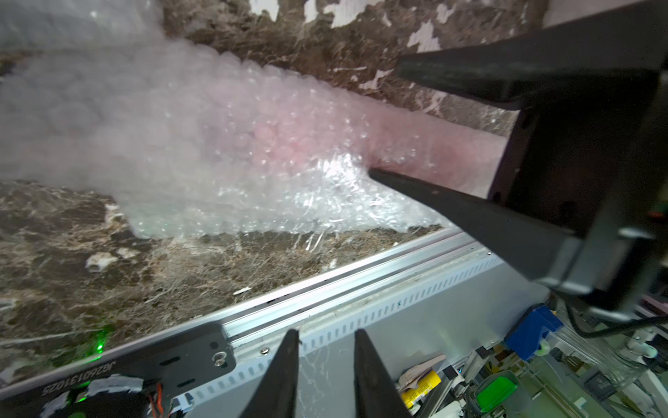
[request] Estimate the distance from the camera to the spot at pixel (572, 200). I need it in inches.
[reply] 3.5 in
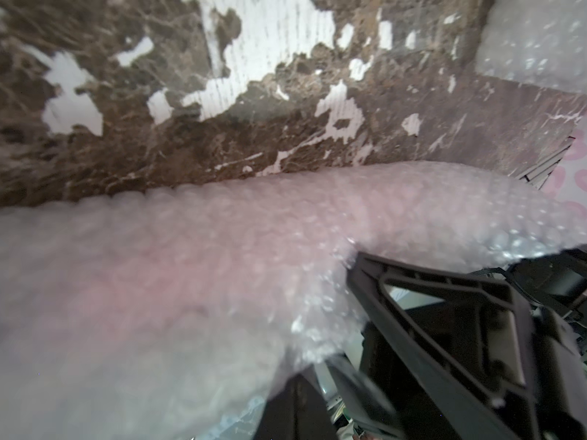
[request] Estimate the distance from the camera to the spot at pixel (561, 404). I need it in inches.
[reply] 3.4 in
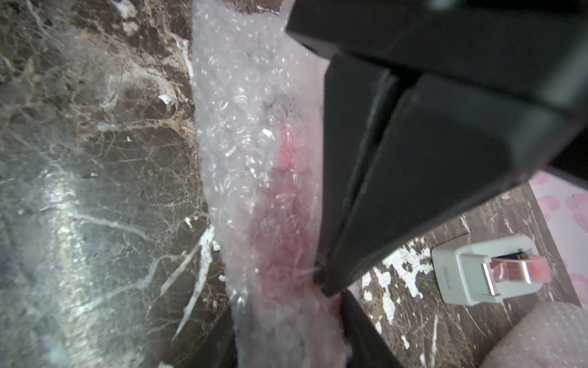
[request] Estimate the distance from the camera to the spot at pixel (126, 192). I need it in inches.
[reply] 4.5 in
